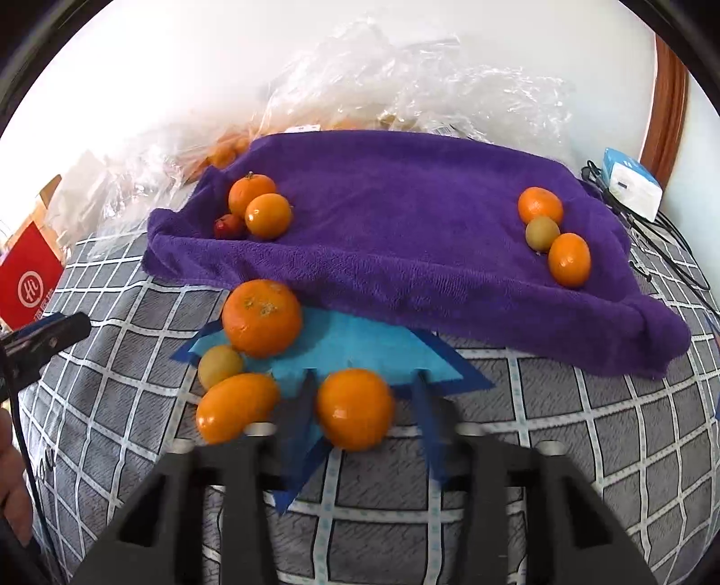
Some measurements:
between the blue paper @ (360, 346) and the purple towel @ (405, 233) which is further from camera
Reply in plain English.
The purple towel is further away.
Please report the distance between the lens and the greenish fruit @ (542, 232). I need it in m. Reply in plain English.
Estimated at 0.157 metres.
How distant is the surface at (400, 473) from the purple towel @ (405, 233) in m? Reply in plain English.
0.146 metres or so.
Tell me how far into the scene the yellowish fruit @ (219, 366) sits, measured from the camera. I need it in m. Reply in plain English.
I'd say 0.114 metres.
The small red fruit @ (227, 227) or the round orange @ (355, 407): which one is farther away from the camera? Reply in plain English.
The small red fruit is the more distant one.
camera distance: the surface at (254, 99) less than the surface at (405, 224)? Answer yes or no.
No
